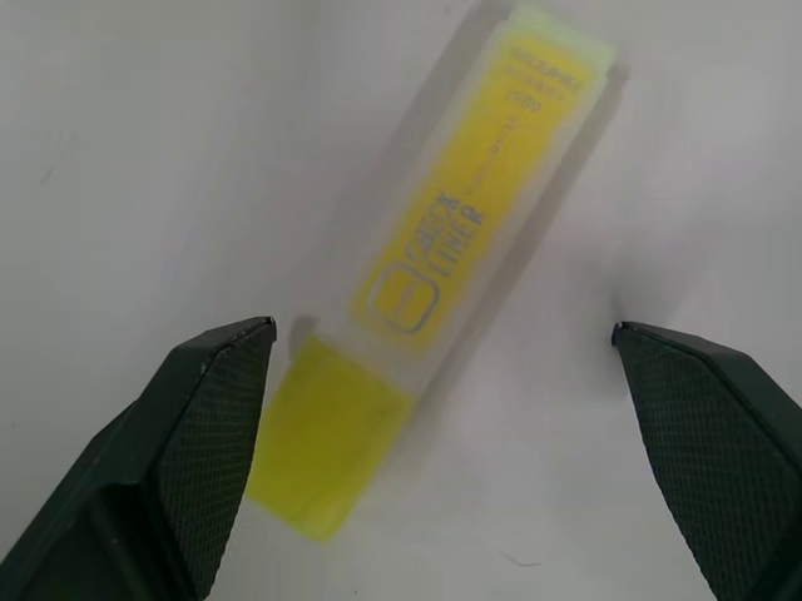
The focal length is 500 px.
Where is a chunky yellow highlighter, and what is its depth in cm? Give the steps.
Position in the image: (352, 387)
Edges: (275, 513), (569, 29)
Apparent size = √((569 - 275)² + (513 - 29)²) = 566 px
Physical size ≈ 11.2 cm
Depth = focal length · physical size / apparent size = 500 · 11.2 / 566 = 9.9 cm
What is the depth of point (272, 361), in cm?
10.3
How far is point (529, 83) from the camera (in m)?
0.10
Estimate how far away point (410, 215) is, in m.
0.10
